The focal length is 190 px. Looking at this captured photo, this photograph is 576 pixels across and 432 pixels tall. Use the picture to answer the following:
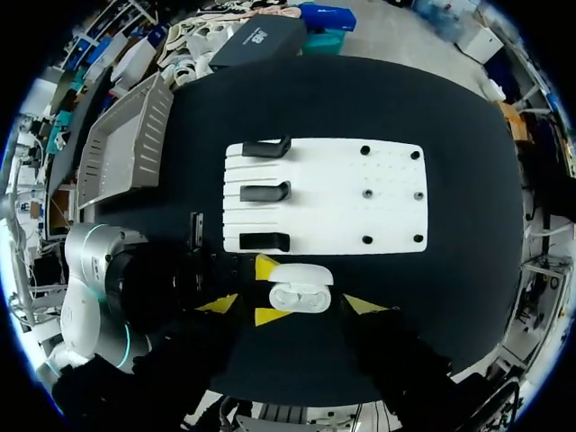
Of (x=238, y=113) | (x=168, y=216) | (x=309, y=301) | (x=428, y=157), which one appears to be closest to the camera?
(x=309, y=301)

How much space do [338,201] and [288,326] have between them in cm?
20.2

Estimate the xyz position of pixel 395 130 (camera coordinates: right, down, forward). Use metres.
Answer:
(0.159, -0.146, 0.234)

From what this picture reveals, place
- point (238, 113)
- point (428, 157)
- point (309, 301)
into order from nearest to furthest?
point (309, 301) → point (428, 157) → point (238, 113)

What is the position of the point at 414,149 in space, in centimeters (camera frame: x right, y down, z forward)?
(18.2, -11.3, 22.3)

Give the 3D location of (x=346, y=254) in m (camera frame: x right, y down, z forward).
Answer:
(0.075, 0.039, 0.250)

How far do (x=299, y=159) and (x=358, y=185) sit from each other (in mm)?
87

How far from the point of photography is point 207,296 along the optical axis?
0.163 meters

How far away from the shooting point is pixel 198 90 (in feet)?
0.903

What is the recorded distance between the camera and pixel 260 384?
0.915 ft

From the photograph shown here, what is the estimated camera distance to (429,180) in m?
0.230

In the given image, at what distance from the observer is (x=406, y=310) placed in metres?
0.241

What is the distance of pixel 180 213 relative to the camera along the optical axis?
283mm

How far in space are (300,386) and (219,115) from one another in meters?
0.518

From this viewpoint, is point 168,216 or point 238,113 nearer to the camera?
point 238,113

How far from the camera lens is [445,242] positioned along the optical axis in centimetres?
22.9

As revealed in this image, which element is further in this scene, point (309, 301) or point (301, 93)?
point (301, 93)

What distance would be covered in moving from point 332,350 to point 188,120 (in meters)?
0.482

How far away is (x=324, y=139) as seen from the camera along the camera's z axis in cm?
24.0

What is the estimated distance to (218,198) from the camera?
27.2cm

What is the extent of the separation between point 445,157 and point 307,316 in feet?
1.122

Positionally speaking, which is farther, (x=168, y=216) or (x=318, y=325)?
(x=168, y=216)

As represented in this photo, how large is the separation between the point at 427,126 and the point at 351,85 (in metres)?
0.144
